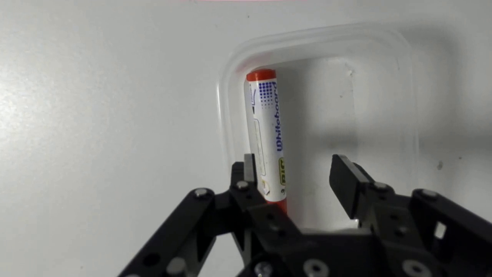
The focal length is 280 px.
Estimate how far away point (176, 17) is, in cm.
19.8
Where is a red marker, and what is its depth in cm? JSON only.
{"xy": [268, 131], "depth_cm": 20.1}
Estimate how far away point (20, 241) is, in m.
0.24
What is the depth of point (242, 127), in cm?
21.8
